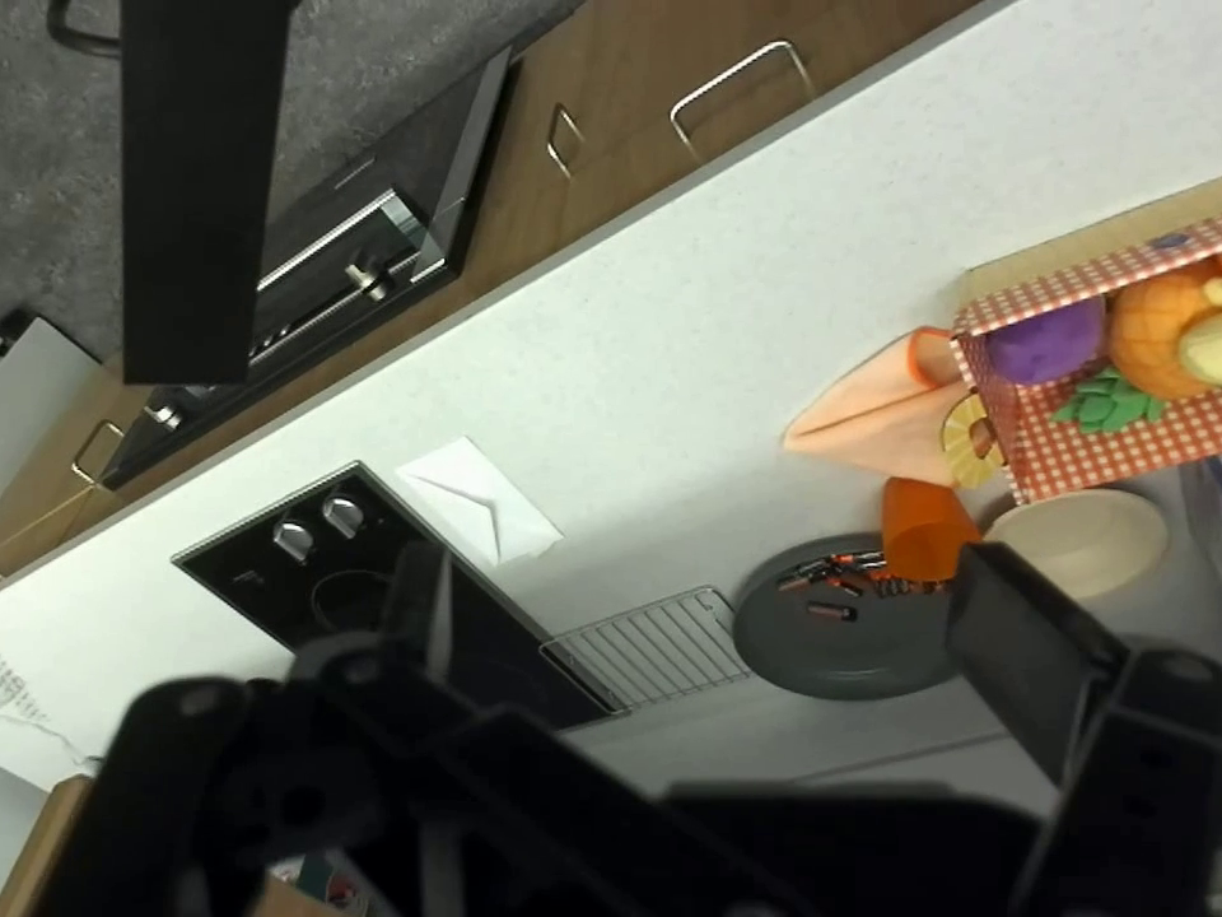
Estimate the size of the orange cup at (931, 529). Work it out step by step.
Physical span ~ 8.3 cm
Endpoints: (931, 484), (931, 582)
Span in pixels = 582 - 484 = 98 px
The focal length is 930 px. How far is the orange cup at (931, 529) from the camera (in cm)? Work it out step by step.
Depth = focal length * physical span / span in pixels = 930 * 8.3 / 98 = 78.8 cm
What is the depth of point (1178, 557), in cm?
85.1
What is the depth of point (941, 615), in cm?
92.1
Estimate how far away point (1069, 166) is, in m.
0.635
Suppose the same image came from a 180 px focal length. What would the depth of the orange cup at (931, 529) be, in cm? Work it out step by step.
Depth = focal length * physical span / span in pixels = 180 * 8.3 / 98 = 15.2 cm
